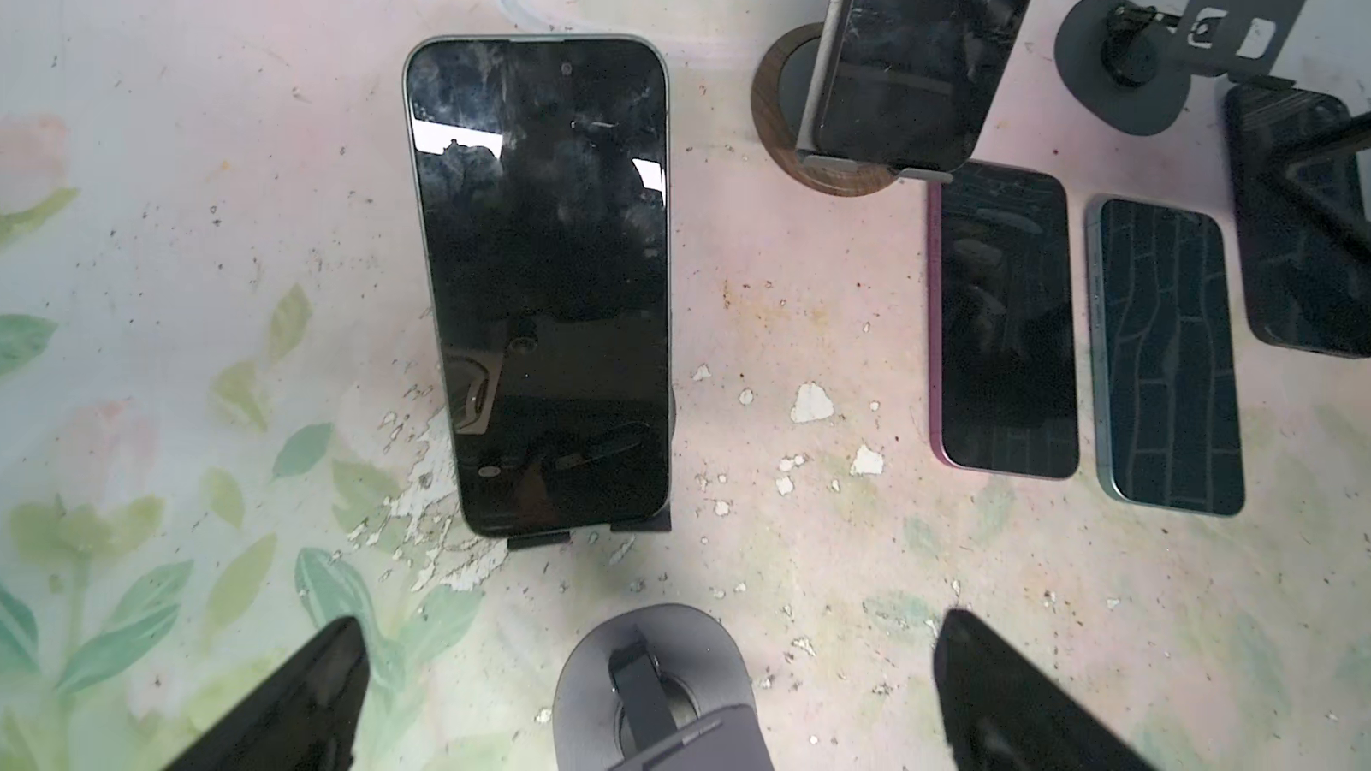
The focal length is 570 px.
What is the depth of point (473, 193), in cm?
16.1
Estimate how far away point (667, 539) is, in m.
0.25
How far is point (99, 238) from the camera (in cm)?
25.8
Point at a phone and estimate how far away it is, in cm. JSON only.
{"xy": [540, 116], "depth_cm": 15.7}
